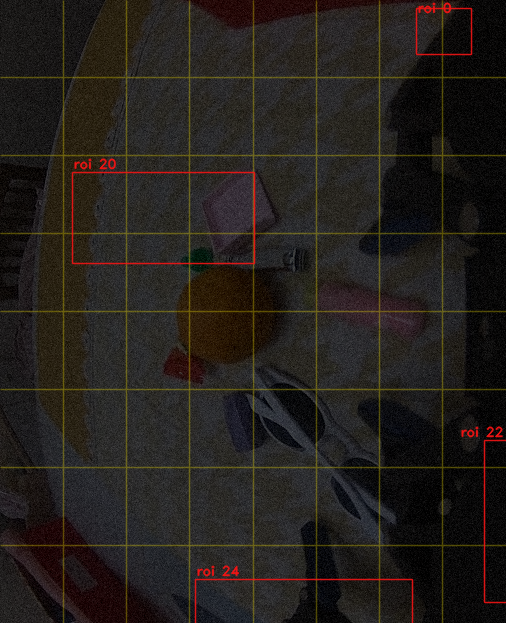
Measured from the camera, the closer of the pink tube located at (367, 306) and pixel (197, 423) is the pink tube located at (367, 306).
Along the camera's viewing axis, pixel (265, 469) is two hundred twenty-five millimetres out.
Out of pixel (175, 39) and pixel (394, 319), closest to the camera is pixel (394, 319).
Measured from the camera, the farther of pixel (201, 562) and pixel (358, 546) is pixel (201, 562).
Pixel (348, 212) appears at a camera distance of one hundred seventy-seven millimetres.
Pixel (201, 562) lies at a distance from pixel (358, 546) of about one hundred eighty-two millimetres.
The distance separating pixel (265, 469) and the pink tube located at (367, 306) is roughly one hundred thirty-three millimetres.
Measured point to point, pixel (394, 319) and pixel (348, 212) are sixty-one millimetres apart.
